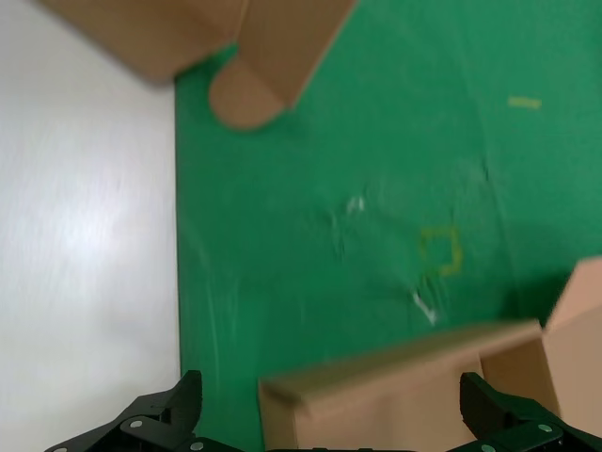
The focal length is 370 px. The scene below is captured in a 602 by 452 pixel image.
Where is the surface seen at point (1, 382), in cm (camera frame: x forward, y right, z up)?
(16.2, -13.4, -6.9)

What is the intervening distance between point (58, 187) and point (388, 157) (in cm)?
21.5

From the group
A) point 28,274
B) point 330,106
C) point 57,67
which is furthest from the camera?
point 330,106

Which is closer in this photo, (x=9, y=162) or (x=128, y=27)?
(x=9, y=162)

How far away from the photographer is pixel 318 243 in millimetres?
241

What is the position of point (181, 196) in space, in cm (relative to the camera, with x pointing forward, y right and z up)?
(21.1, -7.0, 1.8)

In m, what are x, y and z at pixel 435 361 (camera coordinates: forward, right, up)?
(0.195, 0.071, -0.071)

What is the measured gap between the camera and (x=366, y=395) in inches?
6.61

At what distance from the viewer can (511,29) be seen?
0.392 metres

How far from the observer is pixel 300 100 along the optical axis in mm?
261

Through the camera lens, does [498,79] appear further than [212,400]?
Yes

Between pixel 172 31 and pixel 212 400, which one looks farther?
pixel 172 31

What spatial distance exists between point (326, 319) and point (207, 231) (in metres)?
0.091

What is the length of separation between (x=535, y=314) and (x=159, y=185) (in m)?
0.313

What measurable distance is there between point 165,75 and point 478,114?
0.893ft

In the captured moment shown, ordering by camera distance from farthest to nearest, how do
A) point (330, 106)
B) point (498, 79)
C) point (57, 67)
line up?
point (498, 79), point (330, 106), point (57, 67)

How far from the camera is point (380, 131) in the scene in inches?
11.21

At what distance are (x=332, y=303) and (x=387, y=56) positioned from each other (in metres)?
0.211

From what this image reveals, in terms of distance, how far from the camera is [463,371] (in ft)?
0.876

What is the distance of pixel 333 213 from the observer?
25.0 centimetres

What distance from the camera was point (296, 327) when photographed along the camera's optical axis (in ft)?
0.730

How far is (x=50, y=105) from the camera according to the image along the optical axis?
0.194 m

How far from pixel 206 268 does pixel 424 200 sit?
0.175 meters
